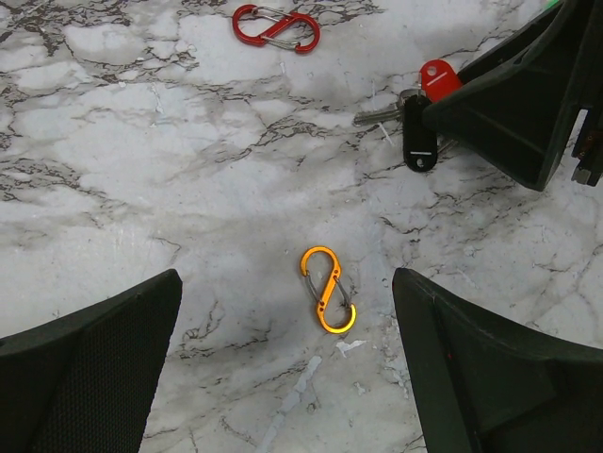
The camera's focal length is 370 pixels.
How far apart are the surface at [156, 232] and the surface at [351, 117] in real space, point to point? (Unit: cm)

13.1

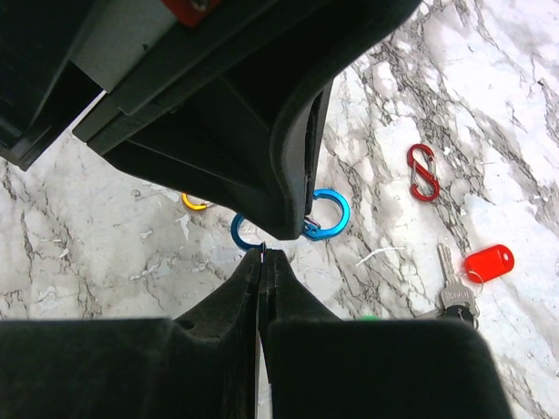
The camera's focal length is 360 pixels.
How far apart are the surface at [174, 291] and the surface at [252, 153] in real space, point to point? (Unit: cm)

15.7

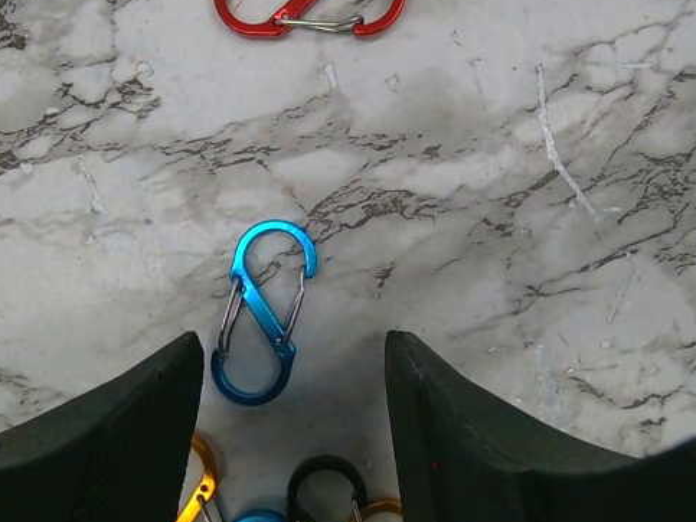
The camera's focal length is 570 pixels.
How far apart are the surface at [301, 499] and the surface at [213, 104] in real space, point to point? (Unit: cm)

11.4

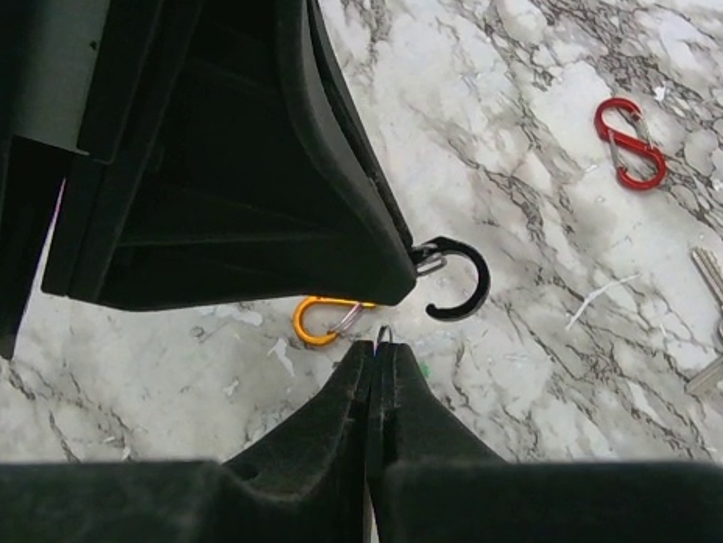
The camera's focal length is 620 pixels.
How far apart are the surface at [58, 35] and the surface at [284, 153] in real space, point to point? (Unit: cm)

4.9

